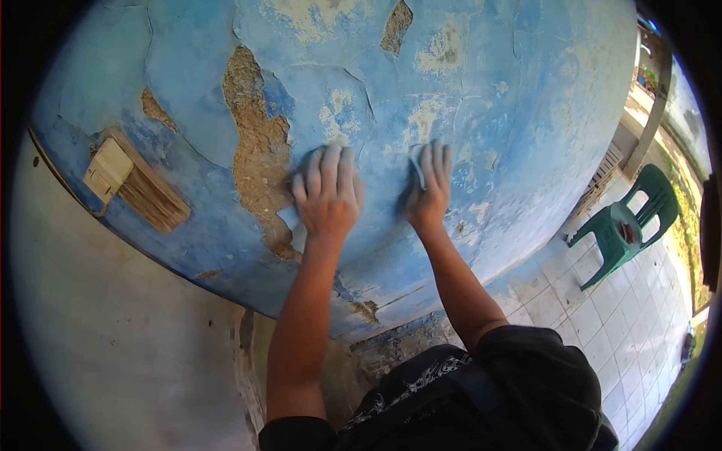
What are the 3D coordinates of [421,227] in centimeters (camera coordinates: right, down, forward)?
(10.2, -1.0, 41.7)

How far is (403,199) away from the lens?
435 millimetres

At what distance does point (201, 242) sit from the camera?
0.336 m

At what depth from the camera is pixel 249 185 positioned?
11.70 inches

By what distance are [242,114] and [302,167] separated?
0.113 meters

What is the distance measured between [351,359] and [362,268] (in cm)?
103.2

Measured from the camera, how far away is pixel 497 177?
47.4 centimetres

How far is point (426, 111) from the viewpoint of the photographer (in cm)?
29.6

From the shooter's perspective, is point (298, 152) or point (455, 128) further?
point (455, 128)

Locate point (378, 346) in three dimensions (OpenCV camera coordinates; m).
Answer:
(0.084, 0.760, 1.405)

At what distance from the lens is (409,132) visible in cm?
31.9

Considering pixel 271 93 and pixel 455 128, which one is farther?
pixel 455 128

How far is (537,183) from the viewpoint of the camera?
23.05 inches

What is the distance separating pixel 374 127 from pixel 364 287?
520mm

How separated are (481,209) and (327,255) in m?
0.447

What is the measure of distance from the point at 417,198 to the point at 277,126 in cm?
25.7

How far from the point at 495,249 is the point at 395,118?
2.645ft

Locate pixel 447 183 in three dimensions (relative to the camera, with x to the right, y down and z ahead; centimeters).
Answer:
(14.5, -8.7, 38.7)

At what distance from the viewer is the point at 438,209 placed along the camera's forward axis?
38.7 cm

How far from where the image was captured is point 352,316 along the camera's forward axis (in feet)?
2.971

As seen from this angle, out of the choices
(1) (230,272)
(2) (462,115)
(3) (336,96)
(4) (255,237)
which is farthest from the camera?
(1) (230,272)

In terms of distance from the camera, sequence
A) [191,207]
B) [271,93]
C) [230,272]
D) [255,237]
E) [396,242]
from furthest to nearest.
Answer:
1. [396,242]
2. [230,272]
3. [255,237]
4. [191,207]
5. [271,93]

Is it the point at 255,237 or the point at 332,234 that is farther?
the point at 255,237
